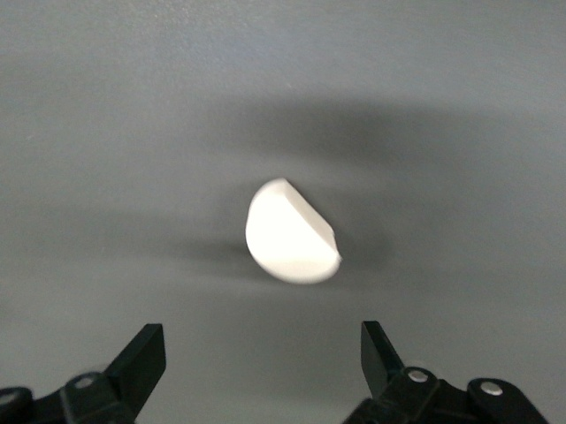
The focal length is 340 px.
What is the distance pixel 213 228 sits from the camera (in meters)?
0.24

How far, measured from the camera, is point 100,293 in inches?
10.42

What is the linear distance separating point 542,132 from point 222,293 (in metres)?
0.24

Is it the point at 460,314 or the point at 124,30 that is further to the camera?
the point at 460,314

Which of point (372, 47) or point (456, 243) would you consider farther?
point (456, 243)

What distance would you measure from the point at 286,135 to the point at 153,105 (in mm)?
81

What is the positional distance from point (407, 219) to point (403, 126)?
2.47 inches

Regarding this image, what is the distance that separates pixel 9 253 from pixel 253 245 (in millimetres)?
189

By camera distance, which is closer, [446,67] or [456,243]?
[446,67]

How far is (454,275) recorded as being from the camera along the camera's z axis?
24.9 cm

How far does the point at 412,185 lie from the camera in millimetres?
221

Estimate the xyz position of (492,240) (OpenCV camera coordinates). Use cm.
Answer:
(14.3, 1.7, 23.6)

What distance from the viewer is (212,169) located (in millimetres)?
220

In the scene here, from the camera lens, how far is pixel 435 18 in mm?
181

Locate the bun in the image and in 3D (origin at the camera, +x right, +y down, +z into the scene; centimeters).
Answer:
(292, 234), at (0.4, 1.1, 20.3)

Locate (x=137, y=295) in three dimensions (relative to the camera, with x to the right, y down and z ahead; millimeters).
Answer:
(-115, 62, 264)

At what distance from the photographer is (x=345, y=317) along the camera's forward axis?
26.9 centimetres

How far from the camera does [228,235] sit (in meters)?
0.24
